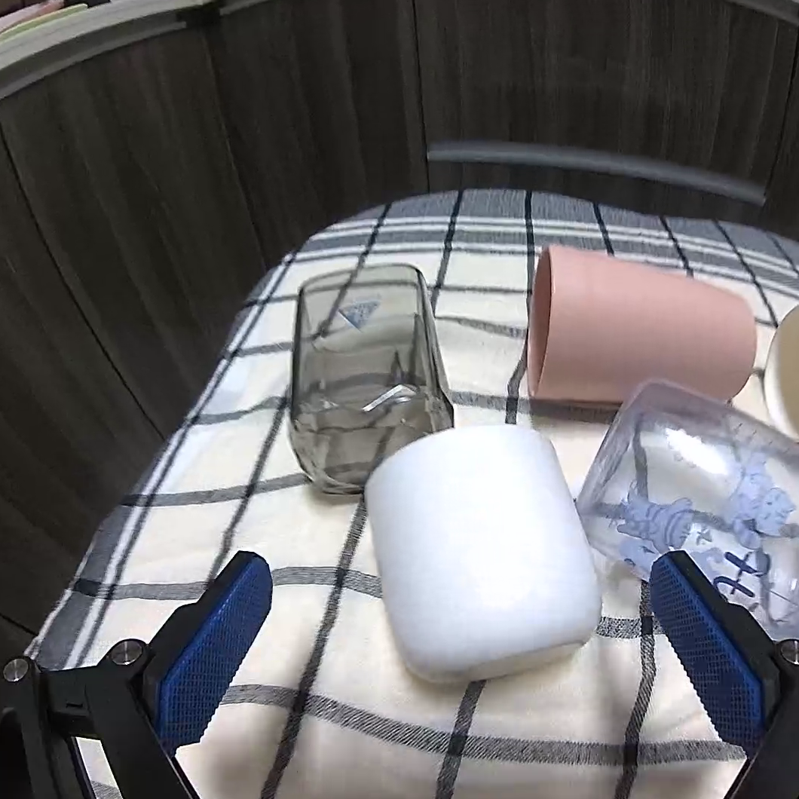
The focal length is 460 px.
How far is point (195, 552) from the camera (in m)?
0.180
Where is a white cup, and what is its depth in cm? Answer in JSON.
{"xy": [480, 543], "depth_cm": 11.8}
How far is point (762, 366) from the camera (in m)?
0.242
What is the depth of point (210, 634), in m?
0.074
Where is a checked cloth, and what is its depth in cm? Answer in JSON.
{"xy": [350, 775], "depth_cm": 12.4}
